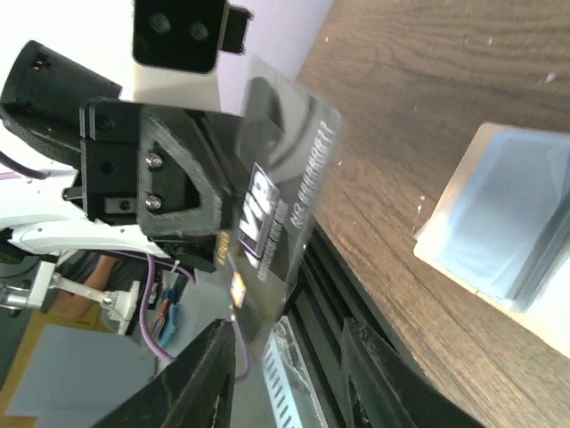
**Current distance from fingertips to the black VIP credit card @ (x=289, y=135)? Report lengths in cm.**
5.5 centimetres away.

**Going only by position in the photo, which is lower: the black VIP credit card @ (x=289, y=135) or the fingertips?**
The fingertips are lower in the photo.

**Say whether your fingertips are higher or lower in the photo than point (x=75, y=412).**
In the photo, the fingertips appear higher than point (x=75, y=412).

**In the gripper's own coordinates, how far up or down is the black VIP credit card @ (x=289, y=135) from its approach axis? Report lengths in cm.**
You'd move 5.2 centimetres up.

